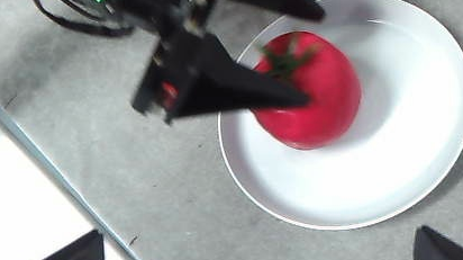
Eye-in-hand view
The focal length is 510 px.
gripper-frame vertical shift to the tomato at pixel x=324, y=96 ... down by 3.0 cm
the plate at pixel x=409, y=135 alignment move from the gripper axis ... right by 10.4 cm and down by 6.4 cm
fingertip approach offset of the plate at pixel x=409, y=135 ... 22.2 cm
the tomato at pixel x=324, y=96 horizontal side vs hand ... right
